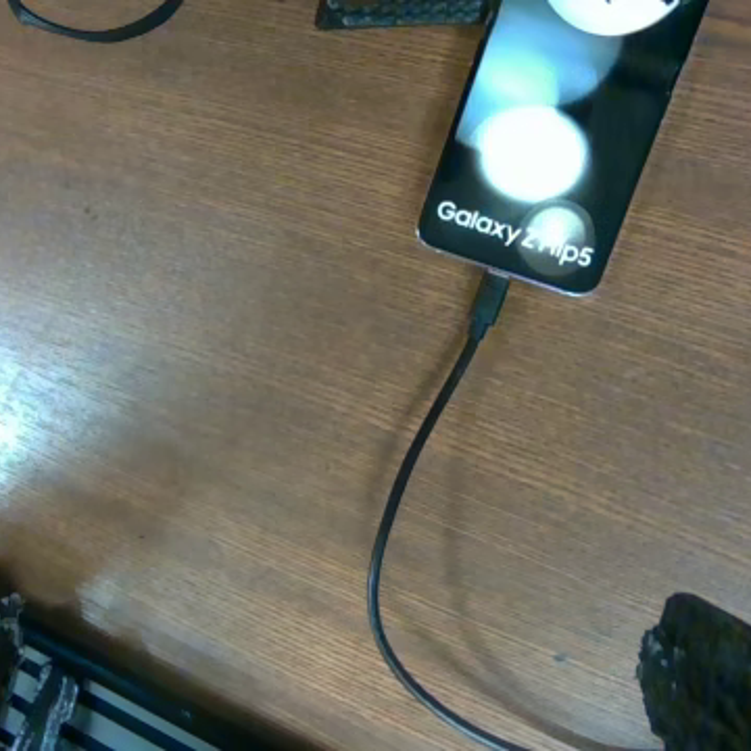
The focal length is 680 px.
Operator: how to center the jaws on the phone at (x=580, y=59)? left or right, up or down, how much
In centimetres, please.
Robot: Right by 8.6 centimeters, up by 7.4 centimeters
